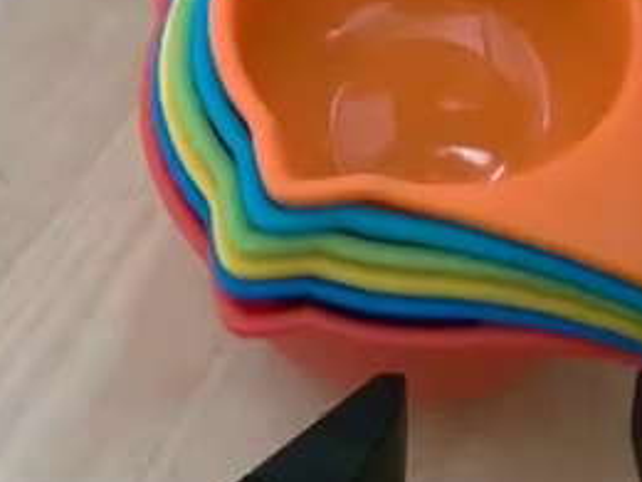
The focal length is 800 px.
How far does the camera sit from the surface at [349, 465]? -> The depth of the surface at [349, 465] is 3.0 inches.
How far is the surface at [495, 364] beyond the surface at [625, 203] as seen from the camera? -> Taking the surface at [625, 203] as the reference, the surface at [495, 364] is farther away by 2.5 inches.
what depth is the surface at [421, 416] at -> In this image, the depth of the surface at [421, 416] is roughly 6.1 inches.
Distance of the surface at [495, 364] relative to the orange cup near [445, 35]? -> The vector from the orange cup near [445, 35] to the surface at [495, 364] has a length of 2.7 inches.
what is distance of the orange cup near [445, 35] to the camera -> Along the camera's viewing axis, the orange cup near [445, 35] is 4.9 inches out.
